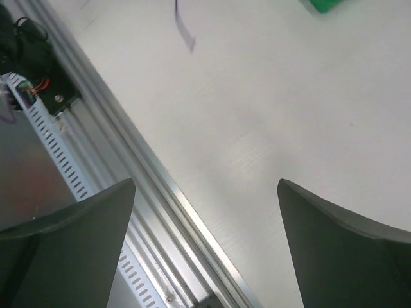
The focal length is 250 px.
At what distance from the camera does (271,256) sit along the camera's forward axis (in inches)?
14.34

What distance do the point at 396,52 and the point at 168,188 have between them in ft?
1.266

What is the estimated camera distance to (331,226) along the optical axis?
0.085 meters

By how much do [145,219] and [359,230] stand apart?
376mm

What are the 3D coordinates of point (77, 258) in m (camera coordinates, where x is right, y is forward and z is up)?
(-0.045, 0.086, -0.035)

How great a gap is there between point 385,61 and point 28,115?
612mm

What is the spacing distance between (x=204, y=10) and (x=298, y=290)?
458 millimetres

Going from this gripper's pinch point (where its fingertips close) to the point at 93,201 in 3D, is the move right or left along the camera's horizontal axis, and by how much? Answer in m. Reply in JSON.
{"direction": "left", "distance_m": 0.046}

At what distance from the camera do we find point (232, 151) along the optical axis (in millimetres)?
387

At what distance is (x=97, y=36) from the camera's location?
458 mm

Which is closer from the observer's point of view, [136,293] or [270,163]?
[270,163]

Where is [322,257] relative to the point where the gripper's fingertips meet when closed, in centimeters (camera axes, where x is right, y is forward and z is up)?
(4.4, -5.7, -1.9)

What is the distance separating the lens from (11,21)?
381 mm

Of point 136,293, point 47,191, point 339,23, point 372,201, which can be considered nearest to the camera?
point 372,201

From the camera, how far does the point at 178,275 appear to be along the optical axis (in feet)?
1.288

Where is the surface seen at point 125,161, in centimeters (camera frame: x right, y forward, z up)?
(-13.8, 42.7, -0.7)

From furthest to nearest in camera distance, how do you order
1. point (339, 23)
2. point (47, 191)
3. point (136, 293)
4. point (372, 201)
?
1. point (47, 191)
2. point (136, 293)
3. point (339, 23)
4. point (372, 201)

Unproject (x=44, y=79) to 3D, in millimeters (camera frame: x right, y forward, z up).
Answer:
(-300, 461, 145)

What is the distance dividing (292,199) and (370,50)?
345mm

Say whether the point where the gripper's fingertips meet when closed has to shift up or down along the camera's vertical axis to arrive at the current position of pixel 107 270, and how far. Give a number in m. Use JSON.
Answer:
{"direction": "down", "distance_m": 0.033}

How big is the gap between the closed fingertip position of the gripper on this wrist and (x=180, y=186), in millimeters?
258

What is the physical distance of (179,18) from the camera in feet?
1.385

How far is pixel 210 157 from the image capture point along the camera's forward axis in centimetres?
39.4

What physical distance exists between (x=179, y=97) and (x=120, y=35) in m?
0.168

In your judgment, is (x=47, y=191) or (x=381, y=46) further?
(x=47, y=191)

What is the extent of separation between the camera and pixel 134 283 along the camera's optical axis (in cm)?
40.8

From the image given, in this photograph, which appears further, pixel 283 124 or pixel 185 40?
pixel 185 40
